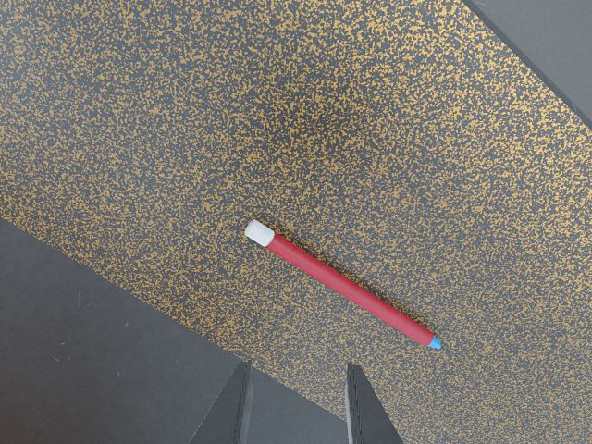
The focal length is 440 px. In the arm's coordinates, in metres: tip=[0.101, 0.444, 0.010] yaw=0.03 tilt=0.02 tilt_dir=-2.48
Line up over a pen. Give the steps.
Pen: at (339, 283)
Spot straight below the gripper: (306, 213)
Error right in the picture ≈ 0.019 m
Error up in the picture ≈ -0.036 m
Picture right, in the arm's axes = (cos(yaw), sin(yaw)) = (cos(0.03), sin(0.03)) = (1.000, 0.030)
Picture up, in the arm's axes = (-sin(yaw), cos(yaw)) = (-0.030, 1.000)
Move = error right × picture right + error up × picture up = 0.019 × (1.000, 0.030) + (-0.036) × (-0.030, 1.000) = (0.020, -0.035) m
Goal = tip + move = (0.101, 0.444) + (0.020, -0.035) = (0.121, 0.409) m
Length of the move = √(0.020² + (-0.035)²) = 0.040 m
Lined up before the move (within 0.02 m)? 0.040 ≥ 0.02, so no
